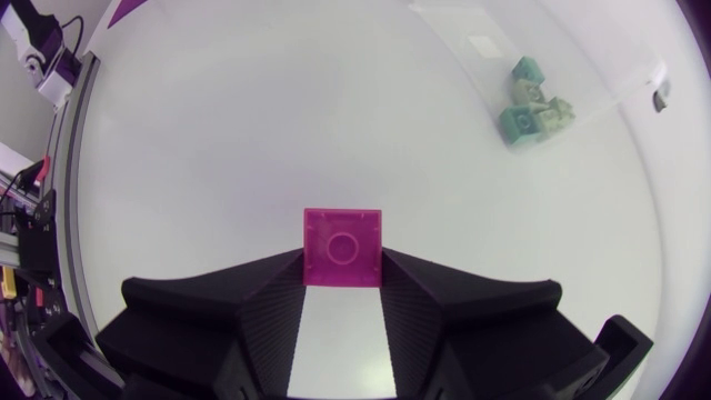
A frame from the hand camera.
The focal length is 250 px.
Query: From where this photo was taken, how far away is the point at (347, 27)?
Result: 24.4 cm
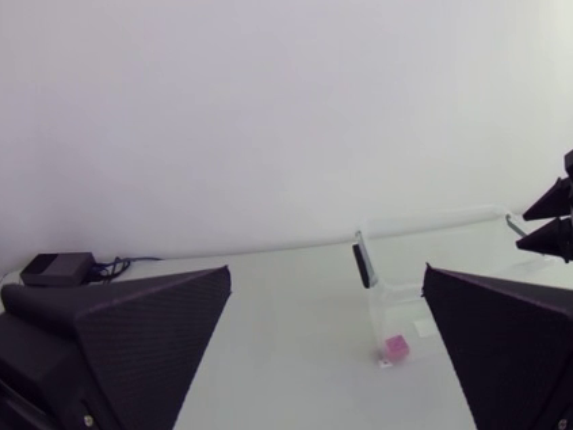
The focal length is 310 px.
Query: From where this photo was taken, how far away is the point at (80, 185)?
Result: 68.3 cm
